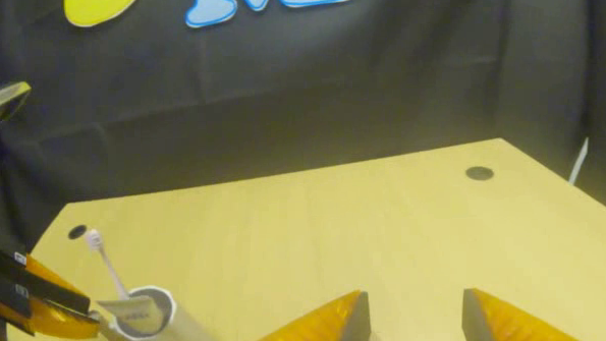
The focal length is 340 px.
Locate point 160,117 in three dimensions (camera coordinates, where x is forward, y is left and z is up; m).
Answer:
(0.683, 0.331, 0.123)

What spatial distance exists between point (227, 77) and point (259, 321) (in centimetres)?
49.9

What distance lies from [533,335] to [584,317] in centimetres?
26.9

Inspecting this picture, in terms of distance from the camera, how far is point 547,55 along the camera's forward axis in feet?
1.606

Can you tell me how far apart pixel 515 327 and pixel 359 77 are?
59.6 cm

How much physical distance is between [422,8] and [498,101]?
0.963ft

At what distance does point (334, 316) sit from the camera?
4.82 inches

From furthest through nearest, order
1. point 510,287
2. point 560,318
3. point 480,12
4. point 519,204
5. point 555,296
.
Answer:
point 480,12, point 519,204, point 510,287, point 555,296, point 560,318

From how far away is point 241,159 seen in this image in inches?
28.19

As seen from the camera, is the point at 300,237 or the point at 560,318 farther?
the point at 300,237

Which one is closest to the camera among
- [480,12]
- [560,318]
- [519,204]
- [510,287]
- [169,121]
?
[560,318]

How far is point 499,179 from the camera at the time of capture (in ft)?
1.688

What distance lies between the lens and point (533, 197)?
43.8 centimetres

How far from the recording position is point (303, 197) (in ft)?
2.020

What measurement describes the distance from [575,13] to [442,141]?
1.448 feet

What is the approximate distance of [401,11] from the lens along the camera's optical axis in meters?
0.540

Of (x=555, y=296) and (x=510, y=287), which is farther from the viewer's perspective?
(x=510, y=287)

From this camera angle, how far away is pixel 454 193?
51.5 cm

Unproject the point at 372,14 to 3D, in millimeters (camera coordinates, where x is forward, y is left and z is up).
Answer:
(546, -110, 332)

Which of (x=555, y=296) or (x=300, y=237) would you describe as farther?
(x=300, y=237)

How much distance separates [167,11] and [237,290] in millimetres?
605

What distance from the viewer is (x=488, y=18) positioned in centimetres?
52.7

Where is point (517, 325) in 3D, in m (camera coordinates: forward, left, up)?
(0.087, -0.071, -0.066)
